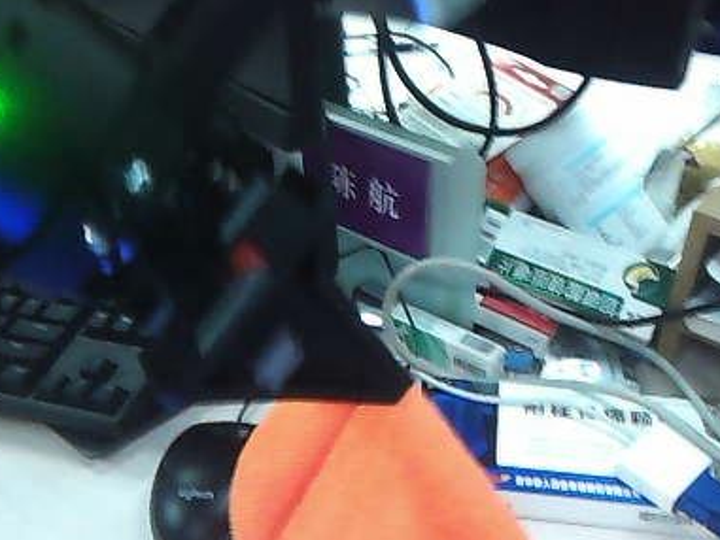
which nearer point (208,499) vs point (615,163)	point (208,499)
depth order point (652,505) vs point (569,114) - farther	point (569,114)
depth reading for point (295,448) (cm)	28.2
viewer distance to point (223,242) (cm)	19.5
camera depth of point (127,250) (cm)	18.9
direct distance point (569,114)–point (615,163) (cm)	5.1
